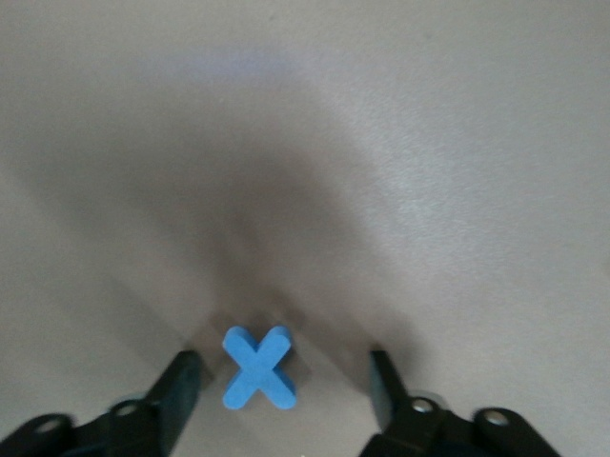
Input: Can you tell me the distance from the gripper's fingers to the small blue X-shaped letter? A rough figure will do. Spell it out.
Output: One inch.
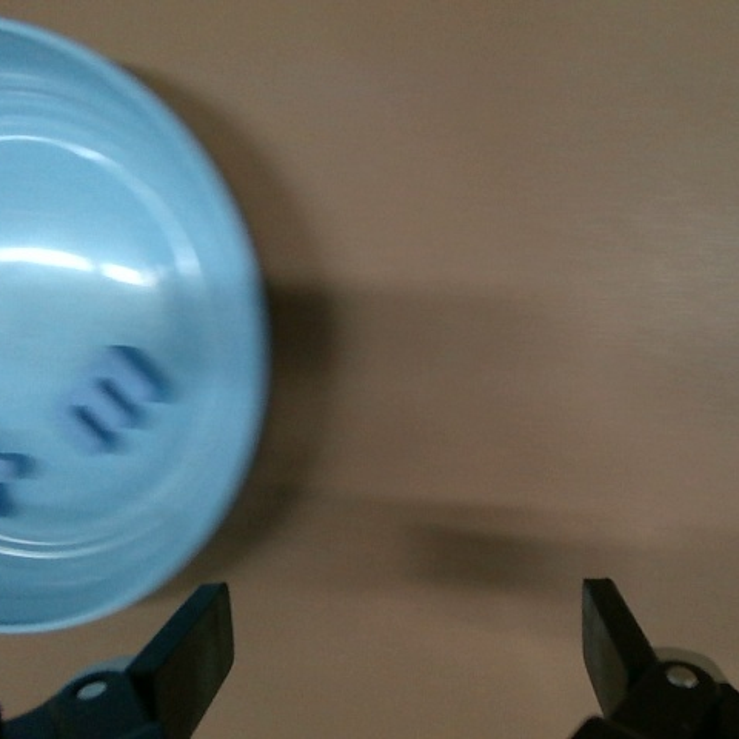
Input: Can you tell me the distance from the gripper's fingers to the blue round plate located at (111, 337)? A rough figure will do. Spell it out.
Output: Six inches.
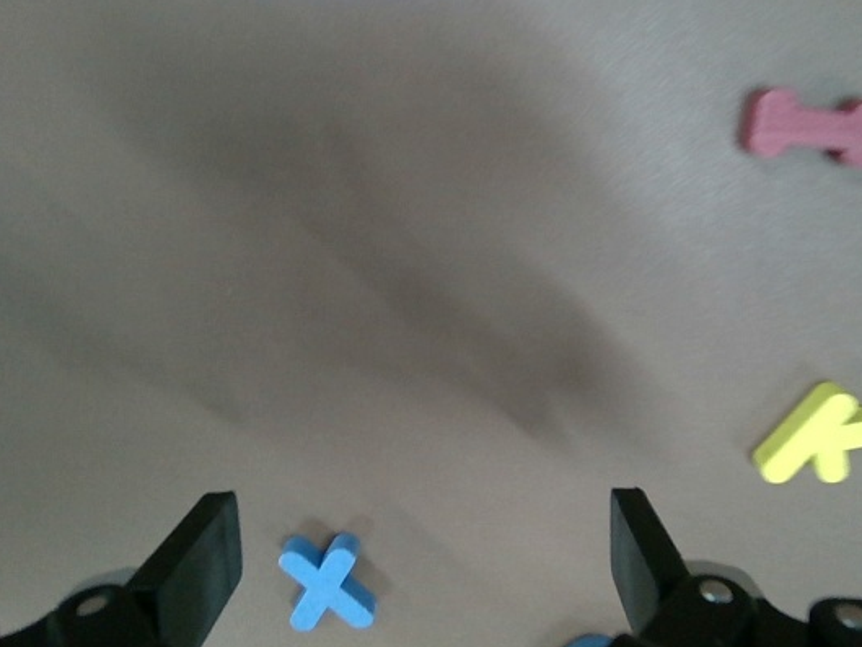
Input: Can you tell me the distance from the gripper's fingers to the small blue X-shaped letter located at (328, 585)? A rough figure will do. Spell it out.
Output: Three inches.
